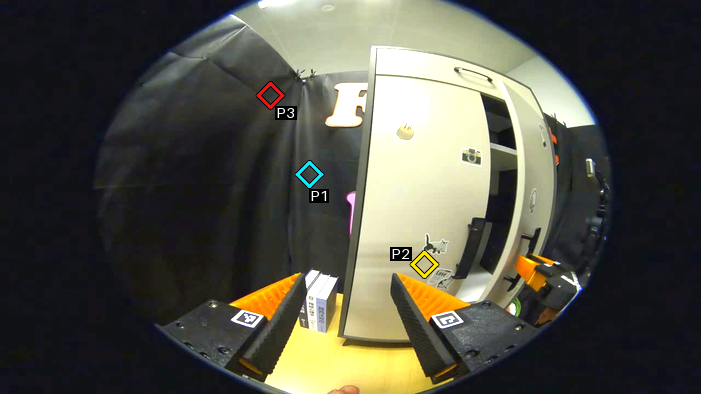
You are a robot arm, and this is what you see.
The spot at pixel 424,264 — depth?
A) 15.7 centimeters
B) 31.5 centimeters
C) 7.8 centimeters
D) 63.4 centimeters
B) 31.5 centimeters

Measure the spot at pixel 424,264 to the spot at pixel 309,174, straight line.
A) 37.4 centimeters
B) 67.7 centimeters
B) 67.7 centimeters

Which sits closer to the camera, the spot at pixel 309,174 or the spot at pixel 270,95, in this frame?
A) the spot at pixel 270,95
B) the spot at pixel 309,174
A) the spot at pixel 270,95

